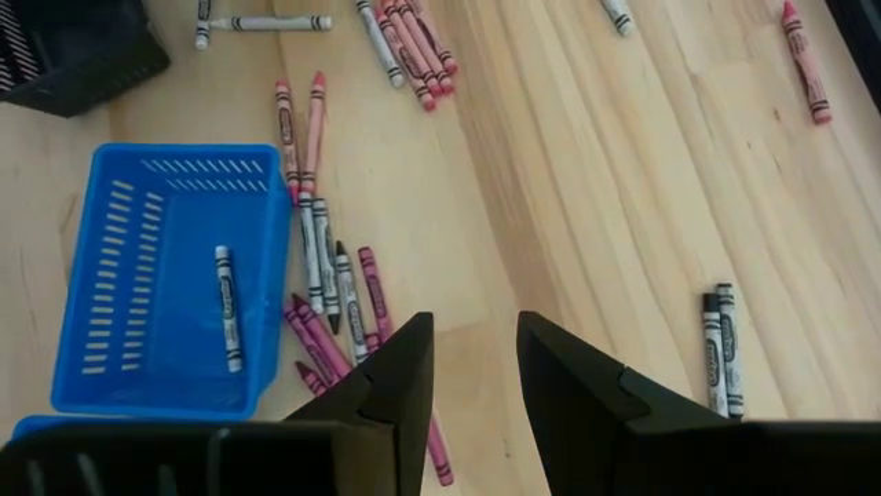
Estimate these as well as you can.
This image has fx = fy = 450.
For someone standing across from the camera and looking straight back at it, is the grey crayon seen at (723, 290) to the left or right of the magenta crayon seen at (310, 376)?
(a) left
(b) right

a

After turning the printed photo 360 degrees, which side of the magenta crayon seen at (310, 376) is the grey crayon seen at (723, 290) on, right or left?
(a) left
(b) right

b

